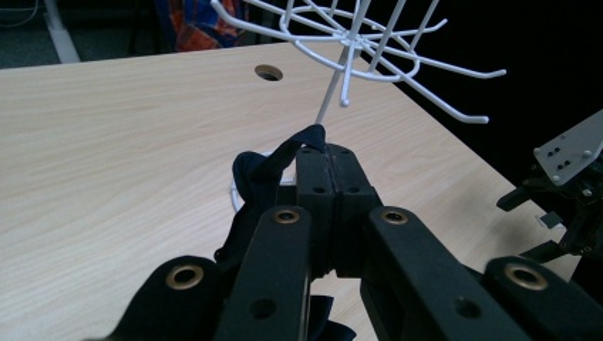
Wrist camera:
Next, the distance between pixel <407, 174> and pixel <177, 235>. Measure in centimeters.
32.7 cm
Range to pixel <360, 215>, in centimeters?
8.5 cm
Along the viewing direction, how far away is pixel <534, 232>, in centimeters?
46.0 cm
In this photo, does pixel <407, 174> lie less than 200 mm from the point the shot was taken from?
no
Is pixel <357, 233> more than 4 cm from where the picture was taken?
yes
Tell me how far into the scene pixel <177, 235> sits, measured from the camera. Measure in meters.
0.301 m
